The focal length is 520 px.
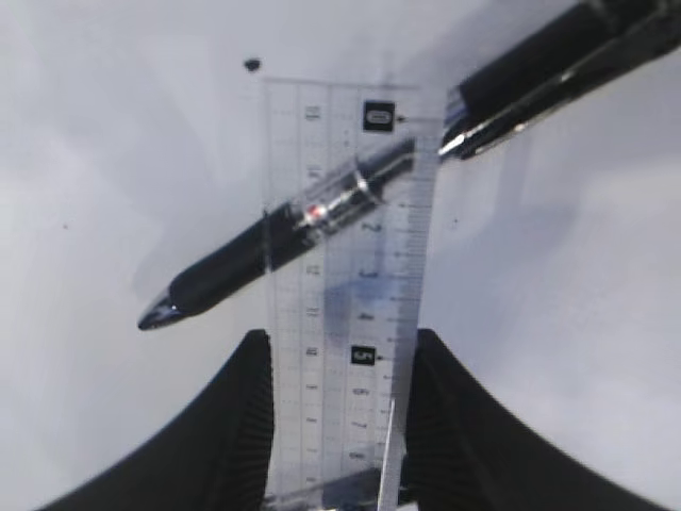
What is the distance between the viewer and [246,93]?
4.16 inches

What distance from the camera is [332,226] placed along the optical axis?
108 mm

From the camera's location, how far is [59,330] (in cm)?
14.7

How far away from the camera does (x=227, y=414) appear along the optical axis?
0.082m

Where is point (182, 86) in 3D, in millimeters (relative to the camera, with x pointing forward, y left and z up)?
(107, 33, 30)

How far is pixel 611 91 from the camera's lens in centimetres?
10.0

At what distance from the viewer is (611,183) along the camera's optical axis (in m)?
0.110

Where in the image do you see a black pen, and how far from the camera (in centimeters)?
(277, 240), 11.2 centimeters

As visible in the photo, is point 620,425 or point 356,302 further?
point 620,425

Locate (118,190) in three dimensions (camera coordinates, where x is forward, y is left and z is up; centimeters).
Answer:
(12.1, 5.2, 1.0)

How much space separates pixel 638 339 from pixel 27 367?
16.9cm

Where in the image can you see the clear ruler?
[345, 310]

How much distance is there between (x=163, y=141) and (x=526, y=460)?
0.092 m

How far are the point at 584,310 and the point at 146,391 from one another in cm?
12.4

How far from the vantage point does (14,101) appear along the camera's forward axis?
112 millimetres

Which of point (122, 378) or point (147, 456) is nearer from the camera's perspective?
point (147, 456)

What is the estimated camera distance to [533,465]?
0.068 m

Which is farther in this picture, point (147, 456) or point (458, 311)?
point (458, 311)

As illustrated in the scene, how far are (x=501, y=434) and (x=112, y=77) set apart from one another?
9.8 centimetres
